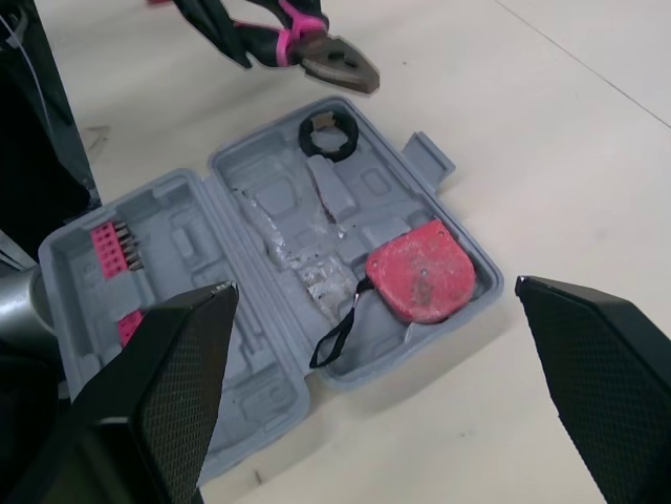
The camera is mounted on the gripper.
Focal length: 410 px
Tell me if the spot at pixel (231, 256) is farther away than the black tape roll located at (328, 137). No
Would the spot at pixel (212, 184) be more than 70 centimetres from the camera in this shot? No
Which is further off, the spot at pixel (382, 302) or the spot at pixel (372, 469)? Answer in a sentence. Comparing the spot at pixel (372, 469) and the spot at pixel (382, 302), the more distant object is the spot at pixel (382, 302).
